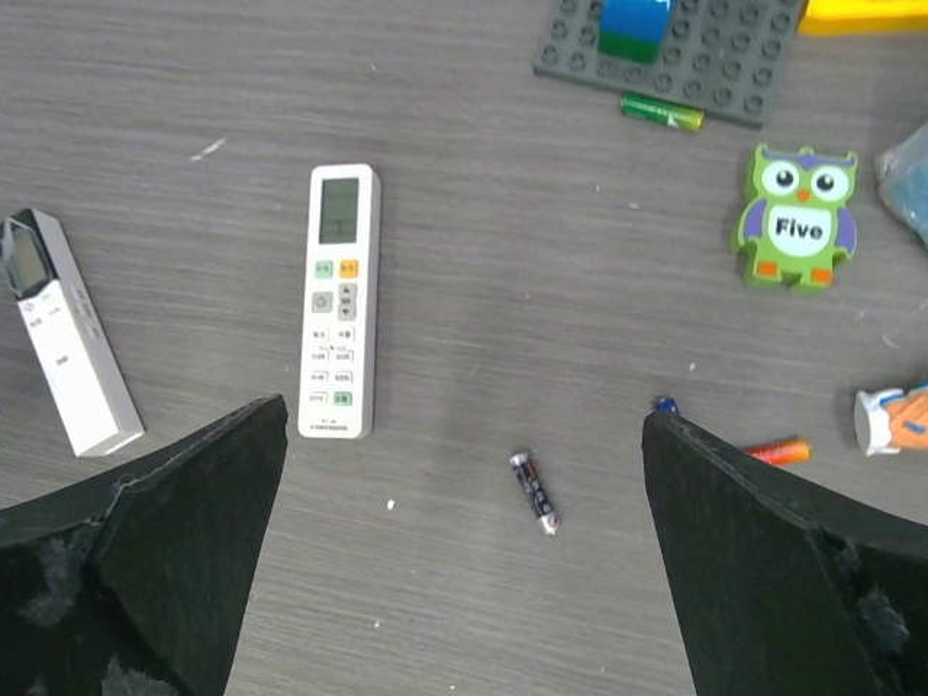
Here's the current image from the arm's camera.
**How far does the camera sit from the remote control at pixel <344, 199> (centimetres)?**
34 cm.

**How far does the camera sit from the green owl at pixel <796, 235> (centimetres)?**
30 cm.

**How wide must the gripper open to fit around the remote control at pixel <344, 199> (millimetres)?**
39 mm.

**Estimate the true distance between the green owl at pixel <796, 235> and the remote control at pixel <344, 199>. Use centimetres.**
23 cm.

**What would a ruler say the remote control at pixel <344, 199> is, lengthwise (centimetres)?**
15 cm.

